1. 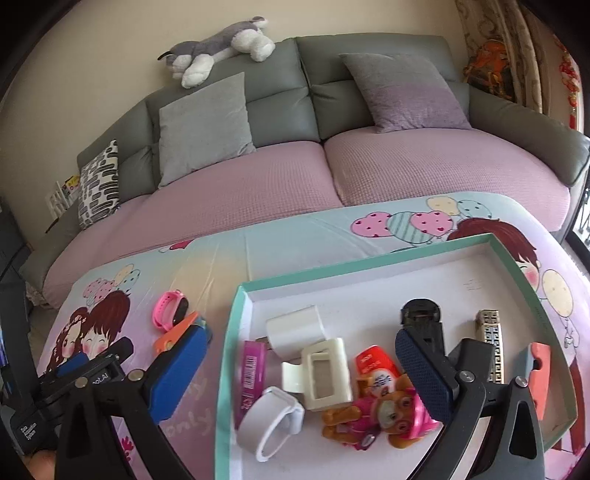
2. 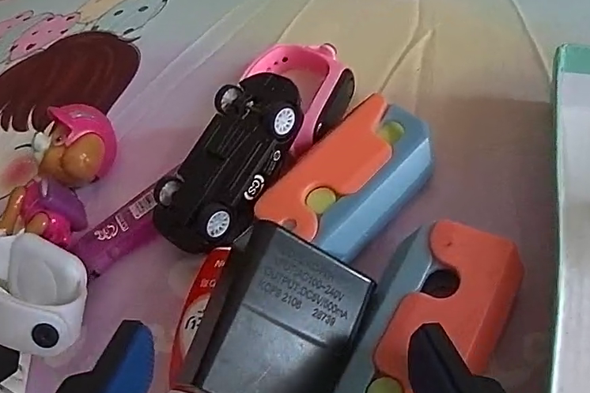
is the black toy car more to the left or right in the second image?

Left

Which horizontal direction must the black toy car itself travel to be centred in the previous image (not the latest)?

Left

